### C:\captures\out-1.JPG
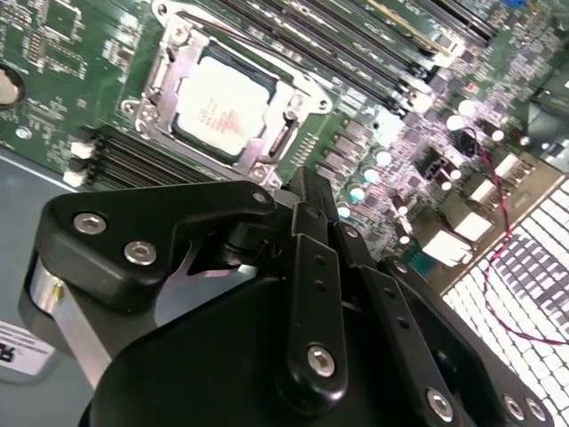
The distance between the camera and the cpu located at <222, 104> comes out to 19.0 cm.
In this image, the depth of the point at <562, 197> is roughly 17.0 cm.
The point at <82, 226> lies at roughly 7.2 cm from the camera.
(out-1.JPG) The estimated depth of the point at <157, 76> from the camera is 18.6 cm.
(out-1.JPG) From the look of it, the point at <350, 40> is 17.7 cm from the camera.
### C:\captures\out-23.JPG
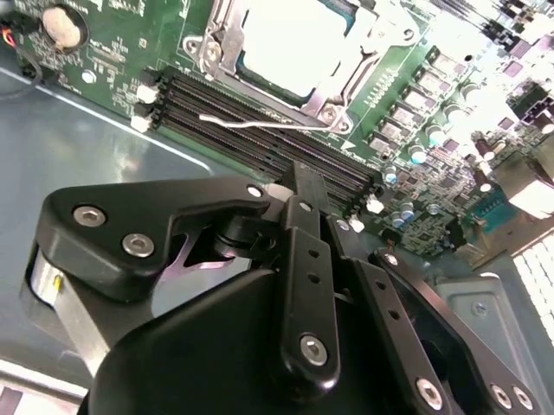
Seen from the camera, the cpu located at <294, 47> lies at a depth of 16.8 cm.
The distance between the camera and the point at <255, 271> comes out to 9.0 cm.
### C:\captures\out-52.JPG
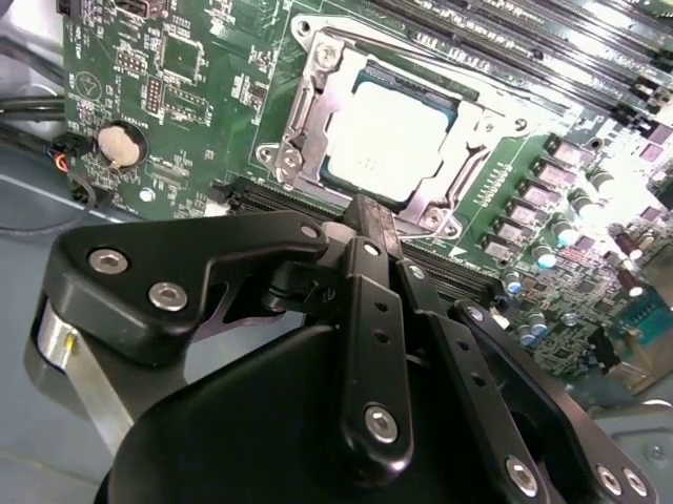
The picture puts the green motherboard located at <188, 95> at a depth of 18.3 cm.
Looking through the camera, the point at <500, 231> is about 19.1 cm away.
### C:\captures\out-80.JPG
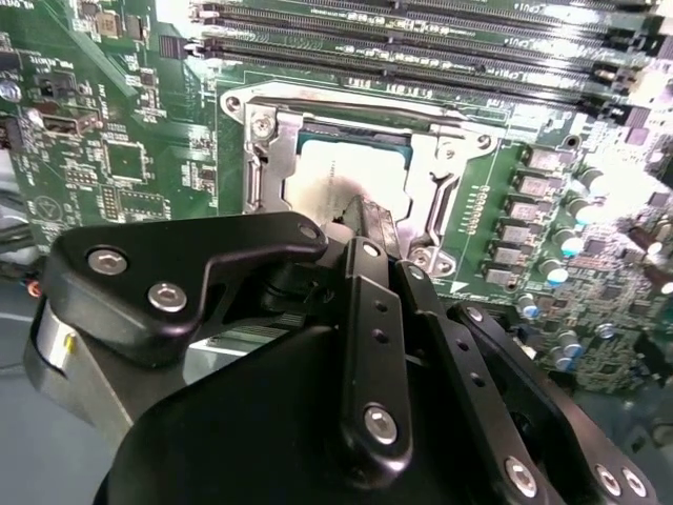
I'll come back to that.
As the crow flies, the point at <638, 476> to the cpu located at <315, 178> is 12.7 cm.
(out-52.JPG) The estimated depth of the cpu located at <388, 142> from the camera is 17.3 cm.
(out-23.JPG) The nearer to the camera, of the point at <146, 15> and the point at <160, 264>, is the point at <160, 264>.
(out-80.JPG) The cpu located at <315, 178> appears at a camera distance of 16.1 cm.
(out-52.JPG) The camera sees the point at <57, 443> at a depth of 13.6 cm.
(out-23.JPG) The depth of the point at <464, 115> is 17.7 cm.
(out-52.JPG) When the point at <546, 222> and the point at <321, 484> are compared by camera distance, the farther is the point at <546, 222>.
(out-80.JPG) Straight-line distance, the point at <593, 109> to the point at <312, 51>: 9.7 cm.
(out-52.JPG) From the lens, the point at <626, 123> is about 15.3 cm away.
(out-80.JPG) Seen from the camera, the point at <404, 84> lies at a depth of 14.6 cm.
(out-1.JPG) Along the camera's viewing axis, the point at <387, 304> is 8.9 cm out.
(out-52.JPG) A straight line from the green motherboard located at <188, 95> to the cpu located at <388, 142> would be 9.0 cm long.
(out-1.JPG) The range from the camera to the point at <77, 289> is 7.1 cm.
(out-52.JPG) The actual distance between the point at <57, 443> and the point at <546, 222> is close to 21.2 cm.
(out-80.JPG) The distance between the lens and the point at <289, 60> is 14.5 cm.
